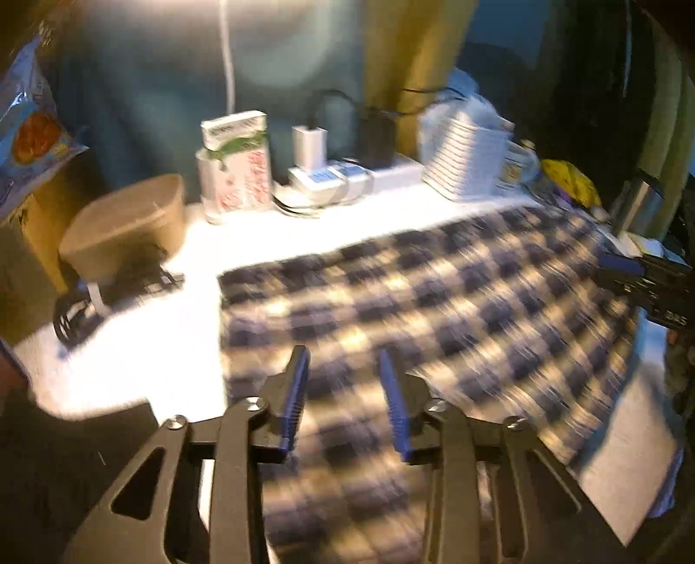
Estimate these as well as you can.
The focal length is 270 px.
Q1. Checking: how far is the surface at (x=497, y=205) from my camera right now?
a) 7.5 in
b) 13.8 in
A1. b

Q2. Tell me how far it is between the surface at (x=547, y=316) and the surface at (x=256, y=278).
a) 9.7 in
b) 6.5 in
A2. a

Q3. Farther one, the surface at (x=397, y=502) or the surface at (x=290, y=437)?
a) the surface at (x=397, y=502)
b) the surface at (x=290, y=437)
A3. a

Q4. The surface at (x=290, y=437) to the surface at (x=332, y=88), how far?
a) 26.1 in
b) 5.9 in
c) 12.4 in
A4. c

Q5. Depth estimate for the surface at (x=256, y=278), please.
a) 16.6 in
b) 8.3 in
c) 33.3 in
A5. b

